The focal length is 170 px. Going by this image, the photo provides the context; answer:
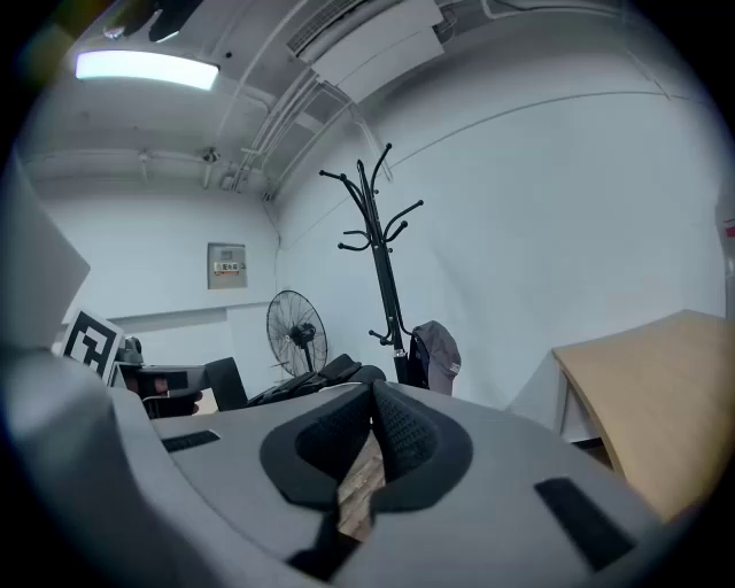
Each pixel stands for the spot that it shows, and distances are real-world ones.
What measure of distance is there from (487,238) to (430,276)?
43.2 cm

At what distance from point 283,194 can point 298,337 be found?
2307 mm

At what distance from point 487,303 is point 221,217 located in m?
3.253

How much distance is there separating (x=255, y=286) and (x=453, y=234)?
2427mm

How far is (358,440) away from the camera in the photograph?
0.287 ft

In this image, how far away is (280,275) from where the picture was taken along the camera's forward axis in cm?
237.8

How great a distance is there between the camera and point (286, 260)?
232.8 cm

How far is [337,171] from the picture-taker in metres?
1.655

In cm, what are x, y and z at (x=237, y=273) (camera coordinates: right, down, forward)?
(-180.4, -30.1, 201.6)

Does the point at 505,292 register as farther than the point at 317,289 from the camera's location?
No

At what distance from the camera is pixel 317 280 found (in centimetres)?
189.4

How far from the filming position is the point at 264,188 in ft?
7.573

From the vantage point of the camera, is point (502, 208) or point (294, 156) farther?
point (294, 156)

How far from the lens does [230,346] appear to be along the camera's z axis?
180.1 cm

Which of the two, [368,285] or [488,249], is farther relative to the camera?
[368,285]

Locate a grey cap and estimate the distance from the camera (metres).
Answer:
(435, 355), 0.568 metres

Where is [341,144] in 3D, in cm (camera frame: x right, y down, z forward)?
(-32.3, -172.4, 159.0)

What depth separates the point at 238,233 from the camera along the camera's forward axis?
2.096 m
